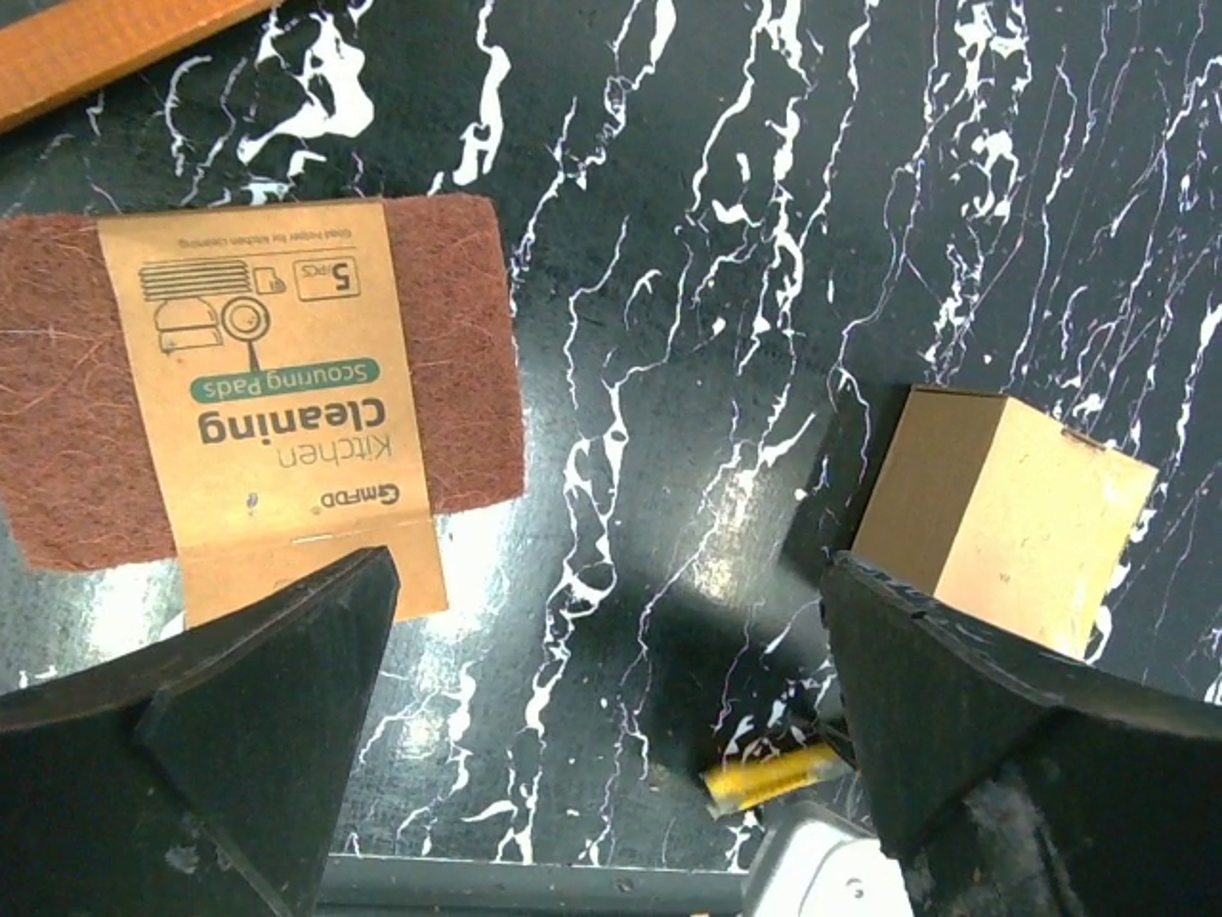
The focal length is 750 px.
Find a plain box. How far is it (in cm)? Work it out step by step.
Pixel: (999, 511)
Opposite edges: (885, 463), (1117, 558)
Span in pixels = √((1117 - 885)² + (558 - 463)²) = 251 px
Physical span ≈ 11.5 cm
Distance from the camera = focal length · physical span / span in pixels = 750 · 11.5 / 251 = 34.4 cm
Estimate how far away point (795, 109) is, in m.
0.32
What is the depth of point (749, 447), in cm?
34.1
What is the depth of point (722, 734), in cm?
36.2
